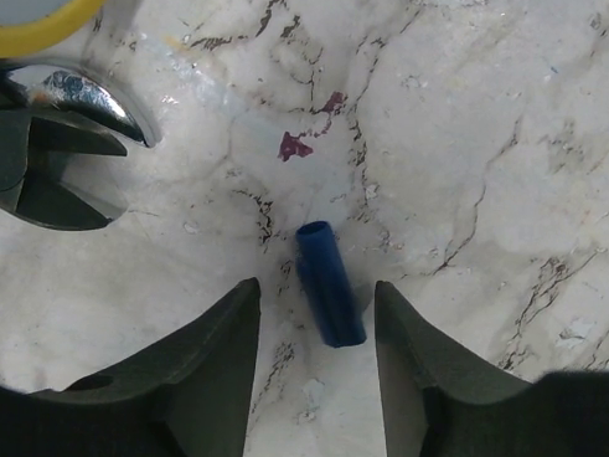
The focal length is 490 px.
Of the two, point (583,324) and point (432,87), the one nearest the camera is point (432,87).
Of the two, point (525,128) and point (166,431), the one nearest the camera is point (166,431).
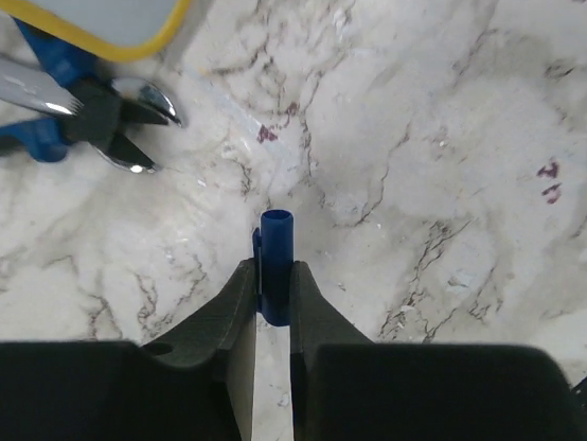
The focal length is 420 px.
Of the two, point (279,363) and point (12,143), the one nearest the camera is point (12,143).
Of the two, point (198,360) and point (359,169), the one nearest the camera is point (198,360).
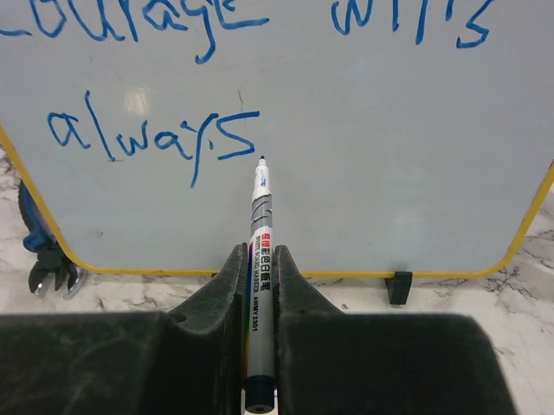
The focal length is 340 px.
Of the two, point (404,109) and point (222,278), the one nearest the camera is point (222,278).
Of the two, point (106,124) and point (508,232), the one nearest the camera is point (106,124).
